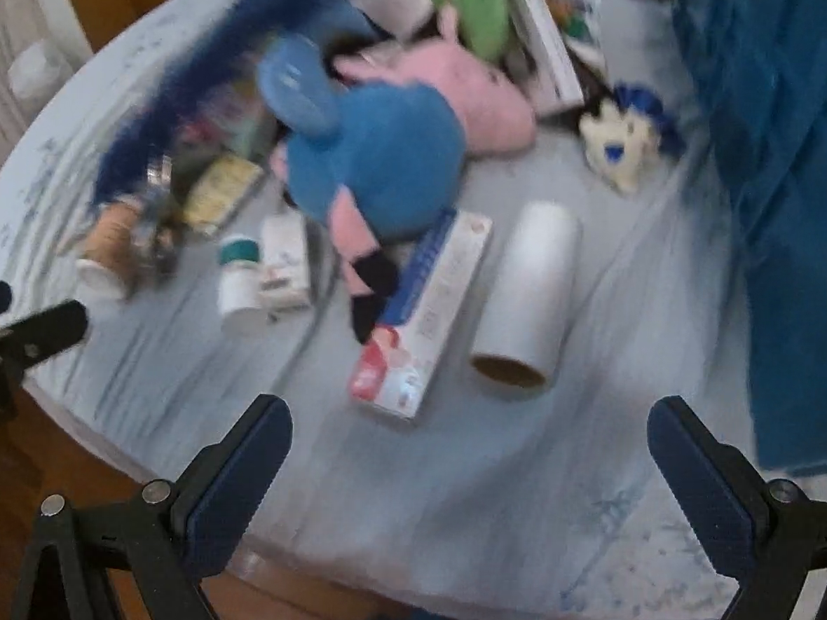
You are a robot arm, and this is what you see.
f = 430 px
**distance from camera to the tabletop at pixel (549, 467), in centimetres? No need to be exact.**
20 centimetres

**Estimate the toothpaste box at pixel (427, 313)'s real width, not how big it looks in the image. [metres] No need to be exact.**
0.04 metres

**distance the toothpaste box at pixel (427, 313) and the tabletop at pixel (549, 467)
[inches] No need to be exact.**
4 inches

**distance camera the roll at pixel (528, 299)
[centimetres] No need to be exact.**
22 centimetres

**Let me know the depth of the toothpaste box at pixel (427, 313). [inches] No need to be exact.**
9 inches

